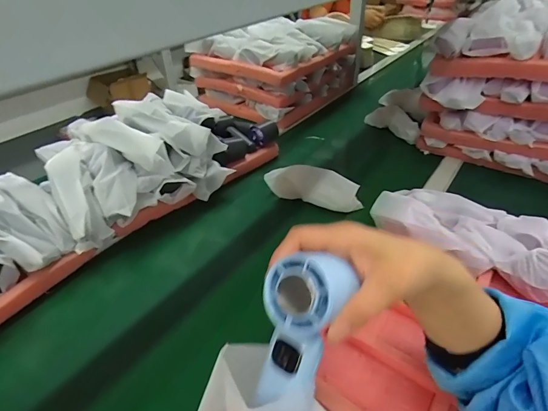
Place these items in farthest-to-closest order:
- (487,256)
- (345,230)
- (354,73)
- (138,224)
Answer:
(354,73) → (138,224) → (487,256) → (345,230)

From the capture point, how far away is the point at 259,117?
3.319 ft

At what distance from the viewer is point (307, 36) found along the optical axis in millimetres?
999

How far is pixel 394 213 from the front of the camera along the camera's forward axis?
0.56m

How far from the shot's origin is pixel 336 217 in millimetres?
706

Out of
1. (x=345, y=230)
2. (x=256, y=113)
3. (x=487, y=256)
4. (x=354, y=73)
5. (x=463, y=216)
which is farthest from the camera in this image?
(x=354, y=73)

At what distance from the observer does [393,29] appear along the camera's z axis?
72.40 inches

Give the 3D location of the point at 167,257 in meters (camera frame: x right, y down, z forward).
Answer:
(-0.233, 0.114, 0.761)

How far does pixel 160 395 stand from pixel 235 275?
229 mm

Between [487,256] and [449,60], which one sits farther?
[449,60]

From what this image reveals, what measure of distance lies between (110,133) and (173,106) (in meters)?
0.27

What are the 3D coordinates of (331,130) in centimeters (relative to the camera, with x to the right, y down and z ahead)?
(20.0, -26.2, 122.0)

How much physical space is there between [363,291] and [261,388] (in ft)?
0.34

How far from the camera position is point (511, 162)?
776 mm

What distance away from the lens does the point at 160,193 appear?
64.9 cm

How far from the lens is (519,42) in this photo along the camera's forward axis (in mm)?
665

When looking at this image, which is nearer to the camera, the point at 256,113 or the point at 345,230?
the point at 345,230

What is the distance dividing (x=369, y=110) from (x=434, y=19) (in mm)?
1668

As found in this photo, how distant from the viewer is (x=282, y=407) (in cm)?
24.1

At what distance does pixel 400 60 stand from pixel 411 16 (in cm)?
49.6

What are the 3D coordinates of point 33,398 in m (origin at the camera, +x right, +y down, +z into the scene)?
(-0.395, 0.317, 0.574)

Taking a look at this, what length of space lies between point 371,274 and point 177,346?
17.00 inches

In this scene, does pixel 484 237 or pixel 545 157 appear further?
pixel 545 157
